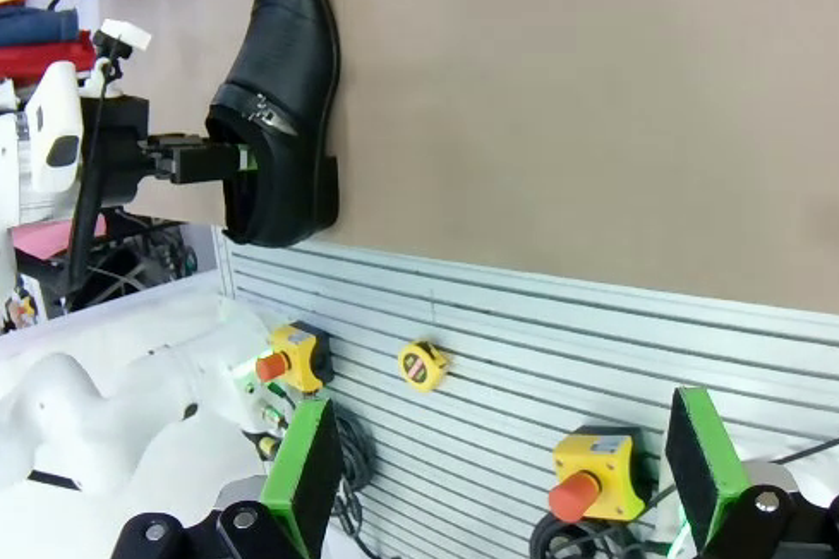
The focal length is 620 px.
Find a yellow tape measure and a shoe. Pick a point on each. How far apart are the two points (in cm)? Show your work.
Yellow tape measure: pixel (422, 364), depth ~ 72.6 cm
Shoe: pixel (271, 107), depth ~ 49.0 cm
Gap in the image plane ~ 28.2 cm
Depth gap = 72.6 - 49.0 = 23.6 cm
Distance = sqrt(gap in the image plane**2 + depth gap**2) = sqrt(28.2**2 + 23.6**2) = 36.8 cm
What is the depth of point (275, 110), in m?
0.492
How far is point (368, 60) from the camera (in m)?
0.501
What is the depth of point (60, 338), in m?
1.574
